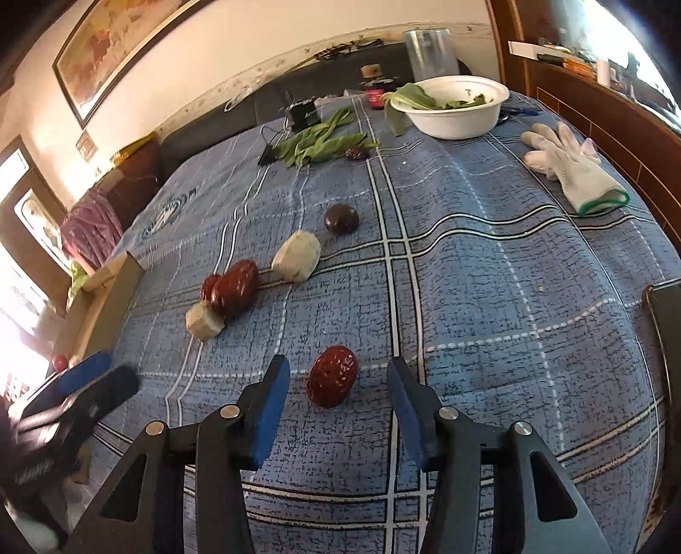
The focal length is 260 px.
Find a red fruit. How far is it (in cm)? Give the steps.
Pixel: (332, 377)
Endpoints: (312, 367), (351, 385)
Size in pixels = √((351 - 312)² + (385 - 367)²) = 43 px
True size ≈ 2.1 cm
Depth = focal length · true size / size in pixels = 260 · 2.1 / 43 = 12.7 cm
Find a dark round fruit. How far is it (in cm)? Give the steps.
Pixel: (341, 220)
Endpoints: (324, 219), (359, 219)
Size in pixels = 359 - 324 = 35 px
True size ≈ 2.7 cm
Depth = focal length · true size / size in pixels = 260 · 2.7 / 35 = 20.1 cm
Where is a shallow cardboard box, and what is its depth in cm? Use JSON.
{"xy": [114, 293], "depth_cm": 23.5}
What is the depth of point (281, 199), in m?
0.257
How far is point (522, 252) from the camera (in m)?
0.138
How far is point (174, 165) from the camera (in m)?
1.297
